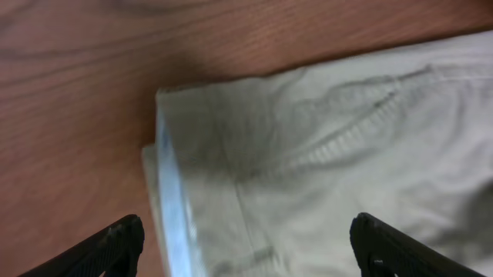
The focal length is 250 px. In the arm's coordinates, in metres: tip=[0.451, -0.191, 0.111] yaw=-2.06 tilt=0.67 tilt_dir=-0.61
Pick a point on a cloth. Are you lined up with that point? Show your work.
Cloth: pixel (326, 120)
Going straight down, the gripper lands at: (234, 209)
Offset right in the image ≈ 0.074 m
Offset up in the image ≈ 0.072 m
Image right, in the arm's axes = (cos(yaw), sin(yaw)) = (cos(-2.06), sin(-2.06)) = (-0.470, -0.883)
Image up, in the arm's axes = (-sin(yaw), cos(yaw)) = (0.883, -0.470)
Move = offset right · image right + offset up · image up = 0.074 · (-0.470, -0.883) + 0.072 · (0.883, -0.470) = (0.029, -0.099) m
Target = tip + move = (0.451, -0.191) + (0.029, -0.099) = (0.480, -0.290) m
Distance to move = √(0.029² + (-0.099)²) = 0.103 m
Lined up (within 0.02 m)? 0.103 ≥ 0.02, so no
